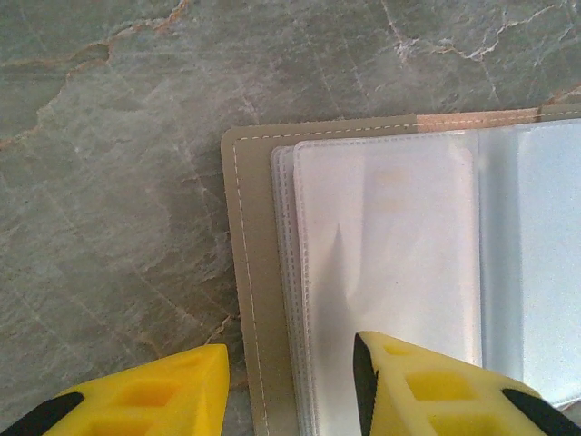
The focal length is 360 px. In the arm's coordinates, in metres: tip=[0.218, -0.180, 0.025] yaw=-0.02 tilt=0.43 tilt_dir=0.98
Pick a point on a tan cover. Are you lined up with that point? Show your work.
Tan cover: at (247, 145)
Where the gripper would land: (278, 327)
Offset right in the picture ~ -0.008 m
Offset up in the picture ~ 0.055 m
Picture right, in the arm's axes = (cos(yaw), sin(yaw)) = (cos(-0.02), sin(-0.02)) = (1.000, -0.020)
Picture up, in the arm's axes = (-sin(yaw), cos(yaw)) = (0.020, 1.000)
Move = offset right * picture right + offset up * picture up = -0.008 * (1.000, -0.020) + 0.055 * (0.020, 1.000) = (-0.007, 0.055) m
Target = tip + move = (0.218, -0.180) + (-0.007, 0.055) = (0.211, -0.125) m
Distance to move = sqrt((-0.007)**2 + 0.055**2) = 0.055 m
Lined up (within 0.02 m)? 0.055 >= 0.02, so no
